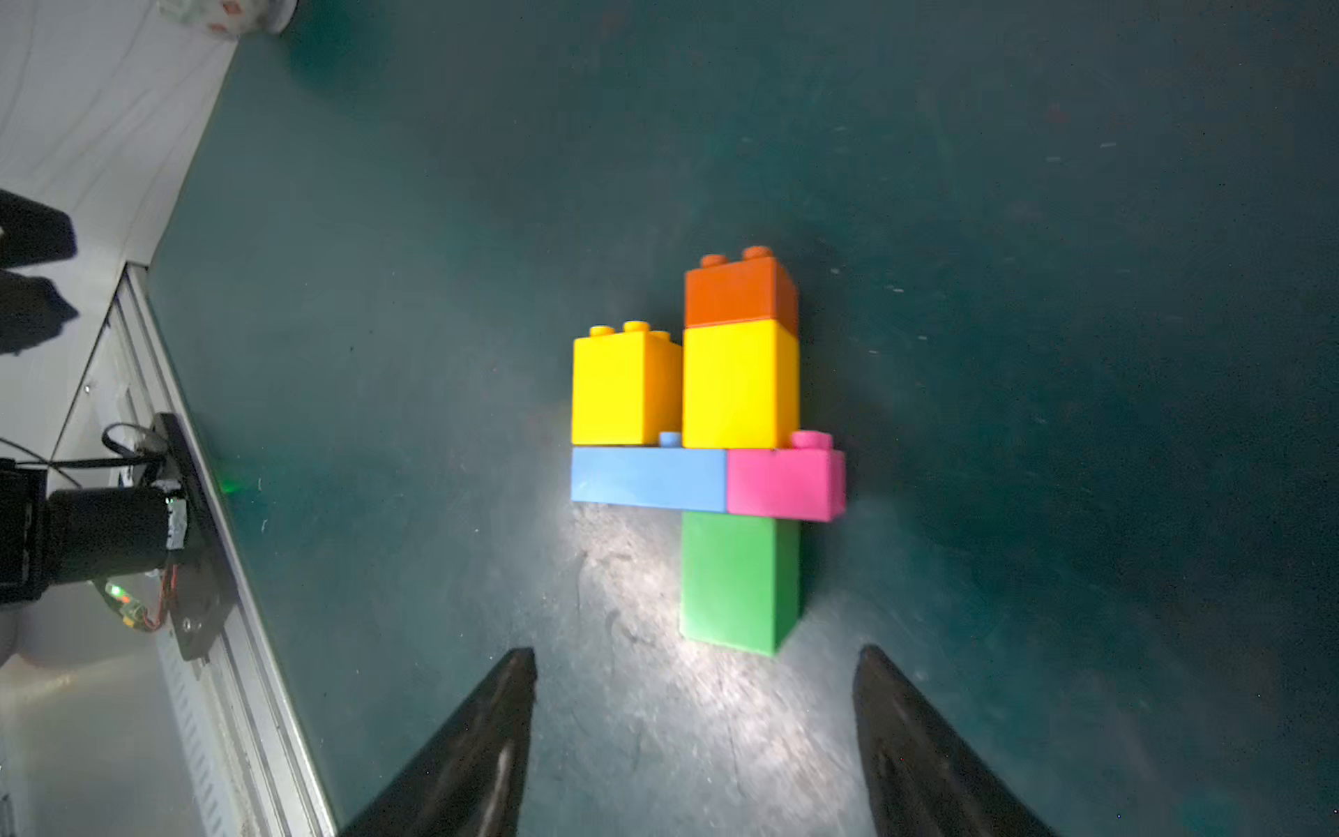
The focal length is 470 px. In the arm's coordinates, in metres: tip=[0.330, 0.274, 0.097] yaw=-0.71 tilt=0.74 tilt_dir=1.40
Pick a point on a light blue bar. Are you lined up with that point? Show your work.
Light blue bar: at (647, 480)
Where the gripper would land if lowered vertically: (759, 614)
Error right in the image ≈ -0.037 m
Error up in the image ≈ 0.039 m
Image right, in the arm's axes = (cos(yaw), sin(yaw)) = (cos(-0.71), sin(-0.71)) = (0.758, -0.652)
Image up, in the arm's axes = (-sin(yaw), cos(yaw)) = (0.652, 0.758)
Move = error right × image right + error up × image up = -0.037 × (0.758, -0.652) + 0.039 × (0.652, 0.758) = (-0.003, 0.054) m
Goal = tip + move = (0.330, 0.274) + (-0.003, 0.054) = (0.327, 0.328) m
Length of the move = √((-0.003)² + 0.054²) = 0.054 m
Lined up (within 0.02 m)? 0.054 ≥ 0.02, so no
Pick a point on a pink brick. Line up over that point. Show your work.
Pink brick: at (787, 483)
Where the gripper would land if lowered vertically: (759, 614)
Error right in the image ≈ 0.011 m
Error up in the image ≈ 0.037 m
Image right, in the arm's axes = (cos(yaw), sin(yaw)) = (cos(-0.71), sin(-0.71)) = (0.758, -0.652)
Image up, in the arm's axes = (-sin(yaw), cos(yaw)) = (0.652, 0.758)
Move = error right × image right + error up × image up = 0.011 × (0.758, -0.652) + 0.037 × (0.652, 0.758) = (0.032, 0.021) m
Goal = tip + move = (0.330, 0.274) + (0.032, 0.021) = (0.362, 0.295) m
Length of the move = √(0.032² + 0.021²) = 0.038 m
Lined up before moving (within 0.02 m)? 0.038 ≥ 0.02, so no
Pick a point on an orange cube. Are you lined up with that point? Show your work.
Orange cube: at (739, 295)
Where the gripper would land if lowered vertically: (759, 614)
Error right in the image ≈ -0.002 m
Error up in the image ≈ 0.094 m
Image right, in the arm's axes = (cos(yaw), sin(yaw)) = (cos(-0.71), sin(-0.71)) = (0.758, -0.652)
Image up, in the arm's axes = (-sin(yaw), cos(yaw)) = (0.652, 0.758)
Move = error right × image right + error up × image up = -0.002 × (0.758, -0.652) + 0.094 × (0.652, 0.758) = (0.060, 0.073) m
Goal = tip + move = (0.330, 0.274) + (0.060, 0.073) = (0.390, 0.347) m
Length of the move = √(0.060² + 0.073²) = 0.094 m
Lined up (within 0.02 m)? 0.094 ≥ 0.02, so no
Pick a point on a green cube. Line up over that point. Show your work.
Green cube: at (739, 579)
Where the gripper would land if lowered vertically: (759, 614)
Error right in the image ≈ -0.006 m
Error up in the image ≈ 0.009 m
Image right, in the arm's axes = (cos(yaw), sin(yaw)) = (cos(-0.71), sin(-0.71)) = (0.758, -0.652)
Image up, in the arm's axes = (-sin(yaw), cos(yaw)) = (0.652, 0.758)
Move = error right × image right + error up × image up = -0.006 × (0.758, -0.652) + 0.009 × (0.652, 0.758) = (0.001, 0.011) m
Goal = tip + move = (0.330, 0.274) + (0.001, 0.011) = (0.331, 0.285) m
Length of the move = √(0.001² + 0.011²) = 0.011 m
Lined up before moving (within 0.02 m)? 0.011 < 0.02, so yes
